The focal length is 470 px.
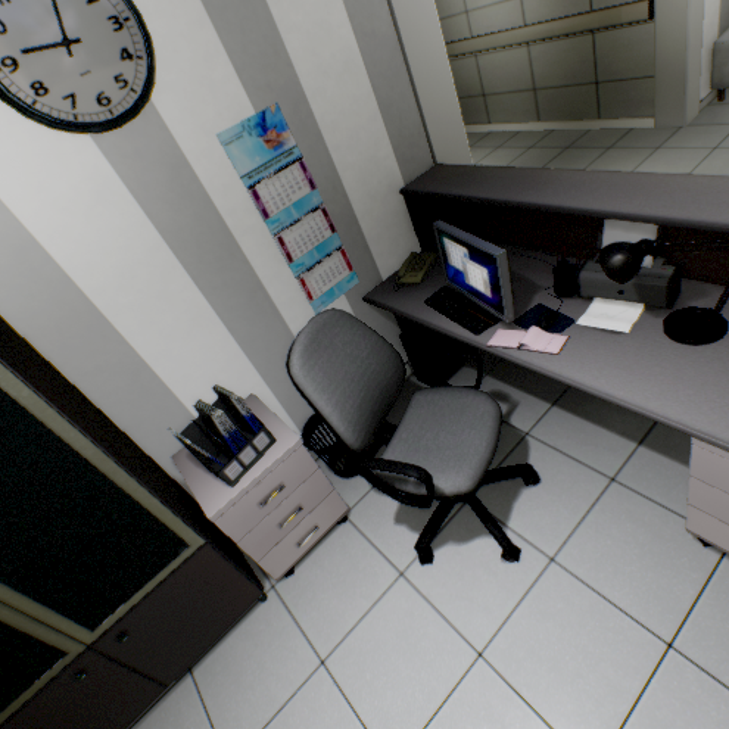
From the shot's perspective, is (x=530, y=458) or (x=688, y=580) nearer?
(x=688, y=580)

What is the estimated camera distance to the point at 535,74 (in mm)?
5333

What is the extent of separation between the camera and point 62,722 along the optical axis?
2034 millimetres

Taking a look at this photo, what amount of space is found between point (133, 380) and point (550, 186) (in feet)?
6.98

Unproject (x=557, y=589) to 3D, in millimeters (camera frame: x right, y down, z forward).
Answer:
(828, 952, 2009)

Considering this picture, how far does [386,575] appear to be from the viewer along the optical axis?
2.36 meters

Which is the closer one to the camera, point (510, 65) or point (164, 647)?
point (164, 647)

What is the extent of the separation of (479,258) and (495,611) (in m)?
1.52

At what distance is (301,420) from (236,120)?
5.48ft

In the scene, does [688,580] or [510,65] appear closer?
[688,580]

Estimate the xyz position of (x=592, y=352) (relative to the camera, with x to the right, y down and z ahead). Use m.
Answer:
(0.92, -0.05, 1.84)

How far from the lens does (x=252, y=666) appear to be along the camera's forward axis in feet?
7.56

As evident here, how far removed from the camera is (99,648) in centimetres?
201

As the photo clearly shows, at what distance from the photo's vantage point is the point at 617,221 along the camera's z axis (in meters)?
1.91

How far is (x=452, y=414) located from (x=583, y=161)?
3.99m

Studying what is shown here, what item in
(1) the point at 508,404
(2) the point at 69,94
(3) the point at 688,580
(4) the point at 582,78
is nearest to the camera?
(2) the point at 69,94

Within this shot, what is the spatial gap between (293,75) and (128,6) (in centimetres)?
72

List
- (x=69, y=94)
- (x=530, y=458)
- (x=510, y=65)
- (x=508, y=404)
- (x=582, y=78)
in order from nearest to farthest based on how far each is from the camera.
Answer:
(x=69, y=94) < (x=530, y=458) < (x=508, y=404) < (x=582, y=78) < (x=510, y=65)

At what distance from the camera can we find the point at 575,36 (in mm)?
4722

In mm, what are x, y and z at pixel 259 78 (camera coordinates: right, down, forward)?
(-469, -1307, 2113)

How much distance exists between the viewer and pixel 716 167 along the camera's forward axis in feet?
12.4

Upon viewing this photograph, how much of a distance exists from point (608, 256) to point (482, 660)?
1.65 m

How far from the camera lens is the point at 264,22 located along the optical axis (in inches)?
80.4
